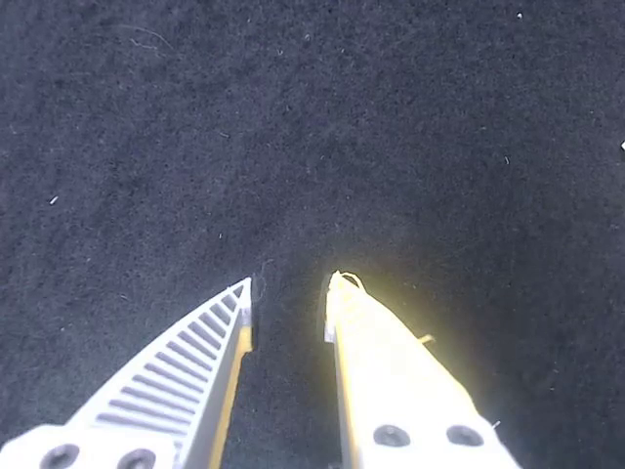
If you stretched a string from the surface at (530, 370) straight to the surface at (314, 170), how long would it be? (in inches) 4.3 inches
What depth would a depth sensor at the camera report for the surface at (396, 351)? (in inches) 3.9 inches
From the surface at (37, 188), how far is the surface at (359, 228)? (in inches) 4.4 inches
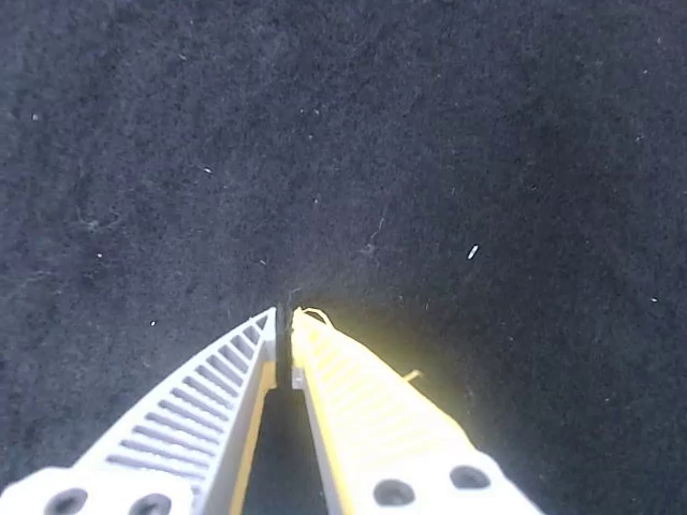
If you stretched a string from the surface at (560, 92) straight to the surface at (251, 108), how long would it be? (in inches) 3.6 inches
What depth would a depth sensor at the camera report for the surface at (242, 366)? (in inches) 4.1 inches
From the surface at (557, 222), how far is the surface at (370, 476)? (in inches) 4.0 inches
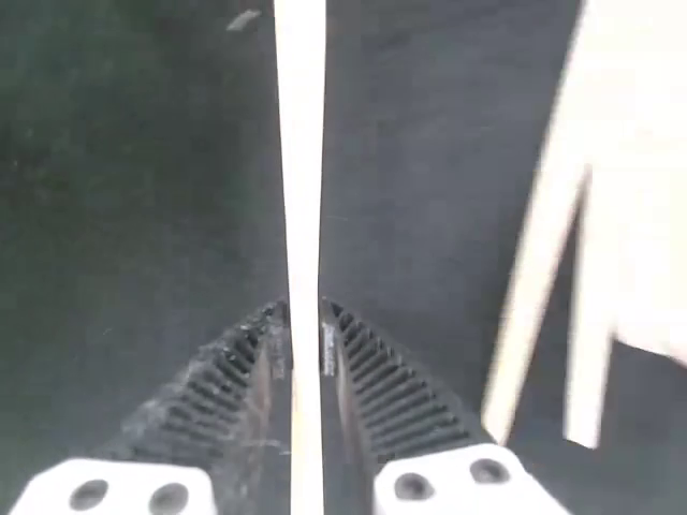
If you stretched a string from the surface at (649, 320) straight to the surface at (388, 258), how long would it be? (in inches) 4.1 inches
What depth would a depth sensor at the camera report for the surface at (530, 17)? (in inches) 5.7 inches
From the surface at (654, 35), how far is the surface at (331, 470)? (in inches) 7.1 inches
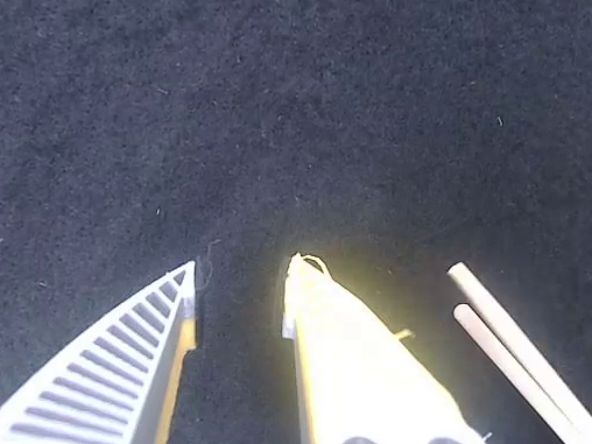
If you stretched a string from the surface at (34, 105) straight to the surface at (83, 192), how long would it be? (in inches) 1.1 inches
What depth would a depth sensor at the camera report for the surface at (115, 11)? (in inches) 6.0 inches
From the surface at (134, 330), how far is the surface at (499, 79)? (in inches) 5.4 inches
